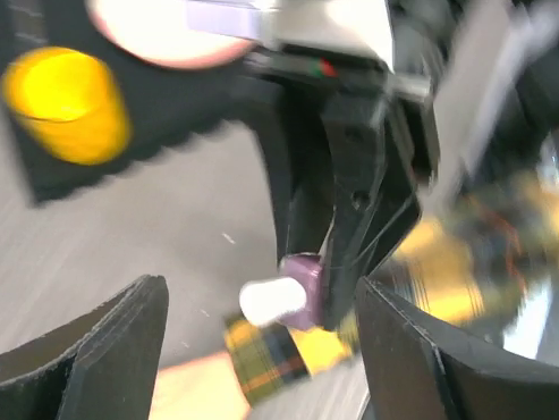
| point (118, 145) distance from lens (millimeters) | 486 |
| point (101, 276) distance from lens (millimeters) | 437 |
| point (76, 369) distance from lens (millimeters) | 75 |
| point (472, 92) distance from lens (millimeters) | 555 |
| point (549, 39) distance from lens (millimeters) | 412 |
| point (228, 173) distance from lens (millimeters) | 493 |
